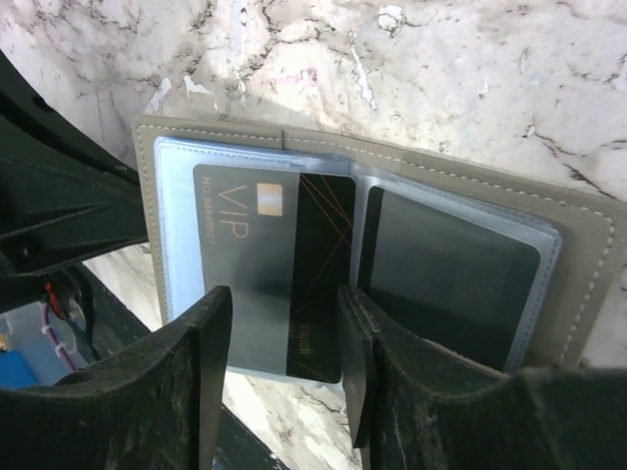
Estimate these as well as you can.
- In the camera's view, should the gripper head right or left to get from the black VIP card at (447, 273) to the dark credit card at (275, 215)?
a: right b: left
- b
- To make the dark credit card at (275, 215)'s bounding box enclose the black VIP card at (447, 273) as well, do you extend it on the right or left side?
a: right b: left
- a
